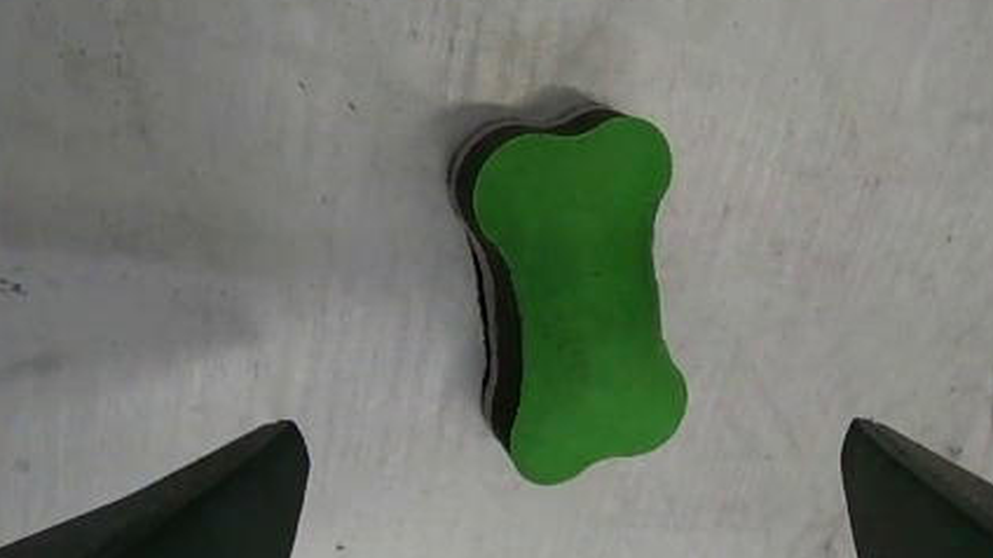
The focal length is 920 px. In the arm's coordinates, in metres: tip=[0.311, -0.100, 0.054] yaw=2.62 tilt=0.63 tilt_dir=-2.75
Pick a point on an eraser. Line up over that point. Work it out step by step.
Eraser: at (577, 298)
Spot straight below the gripper: (501, 362)
Offset right in the picture ~ 0.013 m
Offset up in the picture ~ 0.013 m
Picture right, in the arm's axes = (cos(yaw), sin(yaw)) = (cos(2.62), sin(2.62)) = (-0.867, 0.498)
Picture up, in the arm's axes = (-sin(yaw), cos(yaw)) = (-0.498, -0.867)
Move = offset right * picture right + offset up * picture up = 0.013 * (-0.867, 0.498) + 0.013 * (-0.498, -0.867) = (-0.018, -0.005) m
Target = tip + move = (0.311, -0.100) + (-0.018, -0.005) = (0.293, -0.105) m
Distance to move = sqrt((-0.018)**2 + (-0.005)**2) = 0.019 m
Lined up before the move (within 0.02 m)? 0.019 < 0.02, so yes
